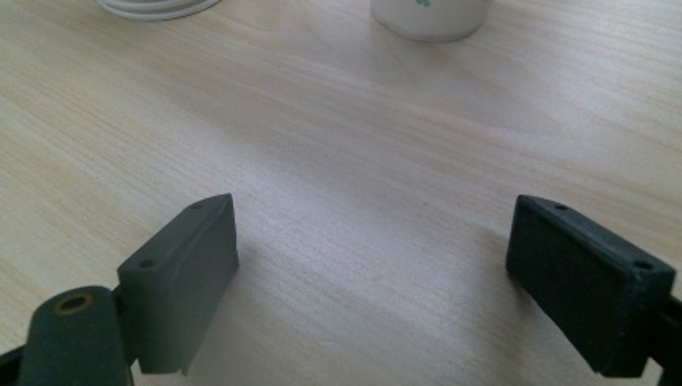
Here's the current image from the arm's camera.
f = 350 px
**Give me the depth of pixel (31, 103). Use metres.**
0.135

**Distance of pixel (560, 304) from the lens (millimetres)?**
74

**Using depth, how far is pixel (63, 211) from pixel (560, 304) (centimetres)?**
14.3

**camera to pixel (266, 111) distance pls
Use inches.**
5.2

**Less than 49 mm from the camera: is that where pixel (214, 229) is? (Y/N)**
N.

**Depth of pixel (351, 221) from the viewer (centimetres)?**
11.0

